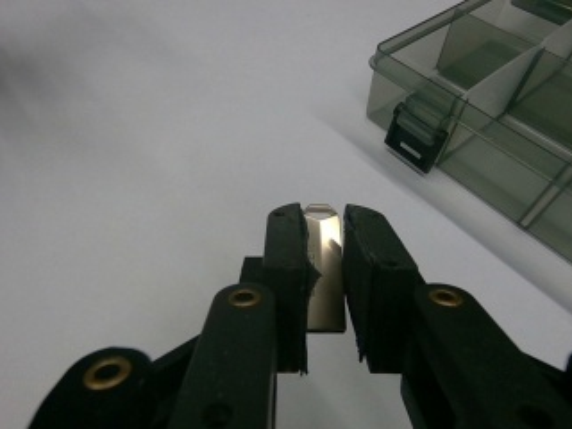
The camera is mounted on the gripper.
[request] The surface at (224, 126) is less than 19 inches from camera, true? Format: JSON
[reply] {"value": true}
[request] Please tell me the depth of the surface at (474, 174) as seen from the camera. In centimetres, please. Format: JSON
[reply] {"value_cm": 17.2}
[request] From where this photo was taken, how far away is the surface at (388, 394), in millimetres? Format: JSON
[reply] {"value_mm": 130}
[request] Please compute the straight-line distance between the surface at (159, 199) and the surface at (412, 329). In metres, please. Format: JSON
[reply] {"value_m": 0.135}
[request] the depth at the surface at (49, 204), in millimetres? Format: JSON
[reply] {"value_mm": 175}
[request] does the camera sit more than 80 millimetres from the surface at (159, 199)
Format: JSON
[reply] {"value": true}
